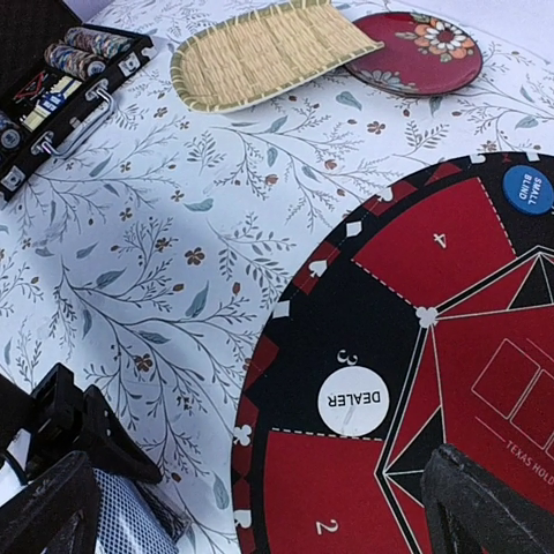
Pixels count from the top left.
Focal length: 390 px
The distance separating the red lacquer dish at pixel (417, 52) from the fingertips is seventeen inches.
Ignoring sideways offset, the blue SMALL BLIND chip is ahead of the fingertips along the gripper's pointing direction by eight inches.
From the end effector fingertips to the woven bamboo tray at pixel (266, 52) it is seventeen inches.
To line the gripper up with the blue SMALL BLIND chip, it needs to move nine inches right.
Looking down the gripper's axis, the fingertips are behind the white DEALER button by five inches.
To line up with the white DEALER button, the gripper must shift right.
